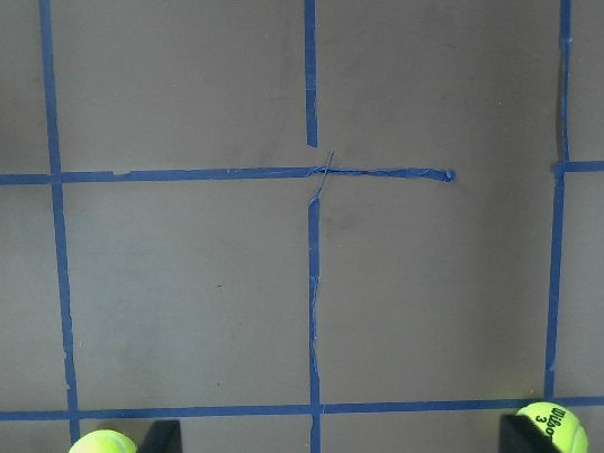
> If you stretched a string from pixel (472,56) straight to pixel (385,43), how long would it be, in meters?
approx. 0.083 meters
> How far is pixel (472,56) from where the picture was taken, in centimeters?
approx. 49.2 centimeters
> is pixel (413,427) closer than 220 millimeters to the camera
no
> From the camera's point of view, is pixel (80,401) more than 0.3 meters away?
yes
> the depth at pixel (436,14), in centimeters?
approx. 48.7 centimeters
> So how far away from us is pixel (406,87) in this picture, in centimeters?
approx. 49.3 centimeters
